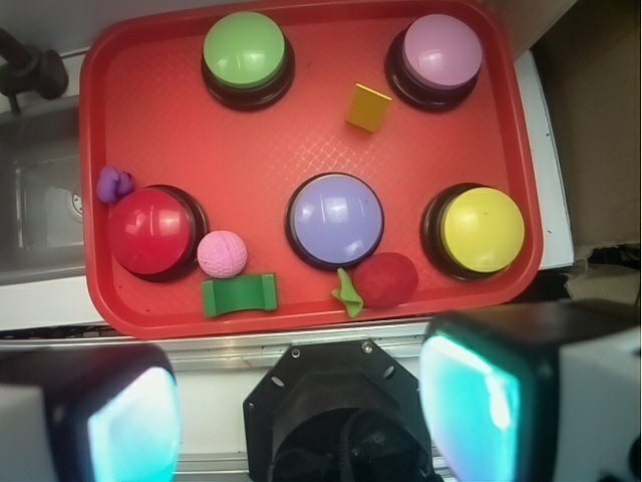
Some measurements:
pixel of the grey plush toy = Not found.
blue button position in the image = [334, 218]
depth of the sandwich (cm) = Sandwich not visible.
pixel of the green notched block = [239, 294]
